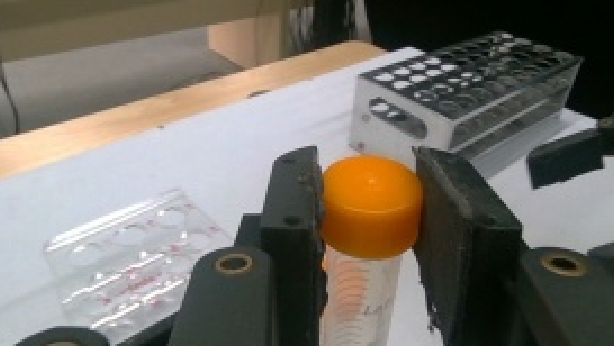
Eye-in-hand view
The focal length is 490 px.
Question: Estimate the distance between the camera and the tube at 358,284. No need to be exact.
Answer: ~4 in.

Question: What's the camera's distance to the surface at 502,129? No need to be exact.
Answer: ~18 in.

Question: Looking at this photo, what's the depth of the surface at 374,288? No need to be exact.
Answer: ~4 in.

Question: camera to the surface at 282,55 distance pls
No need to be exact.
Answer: ~81 in.

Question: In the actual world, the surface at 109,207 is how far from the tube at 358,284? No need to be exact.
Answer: ~13 in.

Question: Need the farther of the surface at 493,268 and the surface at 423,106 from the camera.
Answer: The surface at 423,106.

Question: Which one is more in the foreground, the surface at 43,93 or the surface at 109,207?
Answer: The surface at 109,207.

